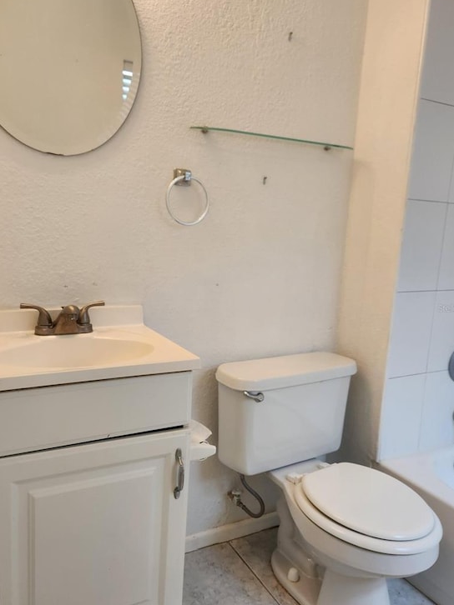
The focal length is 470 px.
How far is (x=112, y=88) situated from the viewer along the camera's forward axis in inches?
50.5

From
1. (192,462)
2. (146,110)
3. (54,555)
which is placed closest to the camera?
(54,555)

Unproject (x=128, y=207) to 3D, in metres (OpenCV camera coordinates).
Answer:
(-0.29, -0.28, 1.36)

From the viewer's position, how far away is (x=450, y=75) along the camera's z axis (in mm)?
1565

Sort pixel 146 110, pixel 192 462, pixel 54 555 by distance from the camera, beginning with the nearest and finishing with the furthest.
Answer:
1. pixel 54 555
2. pixel 146 110
3. pixel 192 462

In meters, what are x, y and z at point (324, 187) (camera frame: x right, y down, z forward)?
(0.35, -0.42, 1.70)

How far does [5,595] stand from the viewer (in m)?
0.99

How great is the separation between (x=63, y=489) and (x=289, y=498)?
0.71 meters

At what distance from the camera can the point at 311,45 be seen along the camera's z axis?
1.58m

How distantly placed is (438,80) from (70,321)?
1.38 metres

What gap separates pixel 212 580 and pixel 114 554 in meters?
0.59

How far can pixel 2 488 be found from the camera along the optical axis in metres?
0.95

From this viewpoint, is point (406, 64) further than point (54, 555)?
Yes

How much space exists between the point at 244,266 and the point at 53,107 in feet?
2.45

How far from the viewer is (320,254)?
1.75 metres

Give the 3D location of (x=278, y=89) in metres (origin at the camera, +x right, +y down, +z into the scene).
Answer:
(0.17, -0.70, 1.54)

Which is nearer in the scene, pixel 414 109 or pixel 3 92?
pixel 3 92

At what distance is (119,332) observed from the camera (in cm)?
133

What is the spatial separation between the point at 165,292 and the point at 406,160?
0.90 meters

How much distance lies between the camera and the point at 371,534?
1.20 m

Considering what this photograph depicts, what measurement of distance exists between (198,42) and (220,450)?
1279mm

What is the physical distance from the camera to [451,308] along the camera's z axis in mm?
1763
